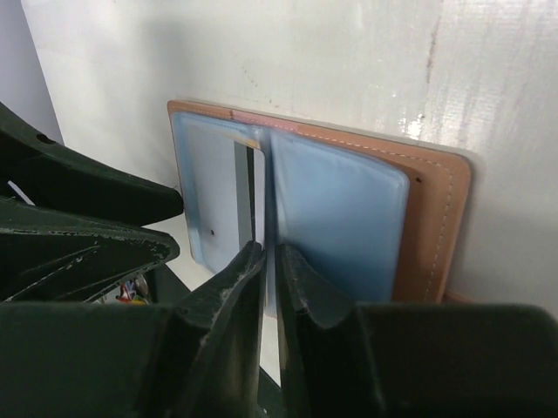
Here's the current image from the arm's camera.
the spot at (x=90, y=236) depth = 0.16 m
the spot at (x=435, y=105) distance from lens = 0.09 m
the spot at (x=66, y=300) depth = 0.17 m
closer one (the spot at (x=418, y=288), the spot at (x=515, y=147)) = the spot at (x=515, y=147)
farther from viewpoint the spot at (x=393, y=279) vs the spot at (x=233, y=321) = the spot at (x=393, y=279)
